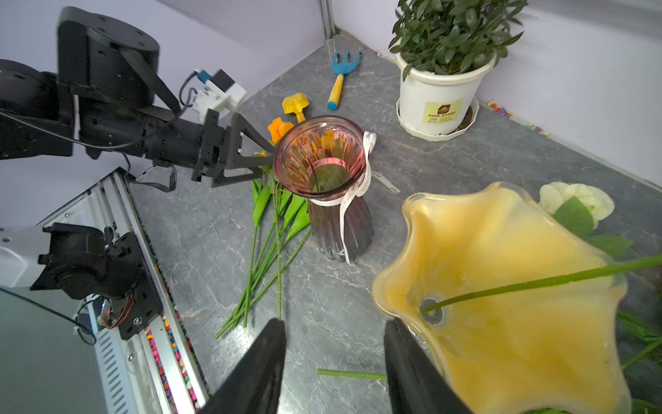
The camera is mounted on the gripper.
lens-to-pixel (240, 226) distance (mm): 464
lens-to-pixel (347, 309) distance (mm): 364
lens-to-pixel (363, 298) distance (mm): 367
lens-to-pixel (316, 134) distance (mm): 260
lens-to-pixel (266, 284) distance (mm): 402
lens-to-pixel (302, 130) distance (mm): 252
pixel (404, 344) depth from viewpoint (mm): 78
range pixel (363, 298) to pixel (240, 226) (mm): 272
